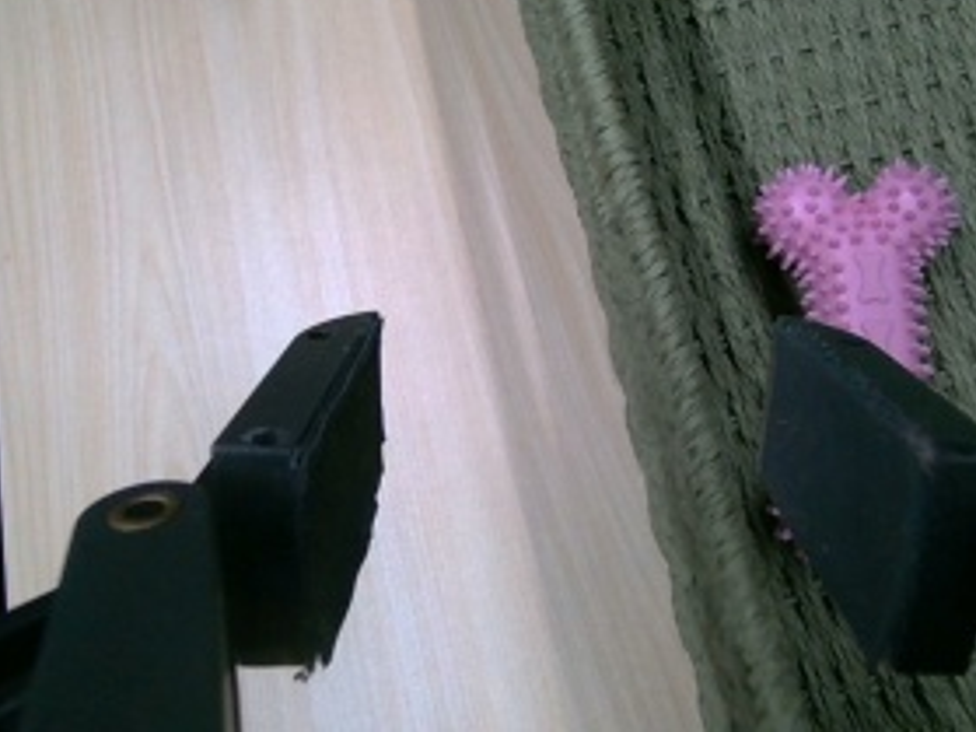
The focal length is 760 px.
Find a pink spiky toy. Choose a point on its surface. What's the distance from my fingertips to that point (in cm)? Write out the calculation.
Where the fingertips would meet: pixel (559, 355), depth: about 11.2 cm
Pink spiky toy: pixel (865, 264), depth: about 21.9 cm
Forward = object depth - fingertip depth = 21.9 - 11.2 = 10.7 cm
Right of the fingertips: about 9.7 cm
Down from the fingertips: about -2.0 cm
Total distance = sqrt(forward^2 + right^2 + down^2) = sqrt(10.7^2 + 9.7^2 + (-2.0)^2) = 14.6 cm
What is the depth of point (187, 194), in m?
0.302
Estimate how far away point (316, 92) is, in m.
0.305
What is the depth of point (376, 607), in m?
0.249
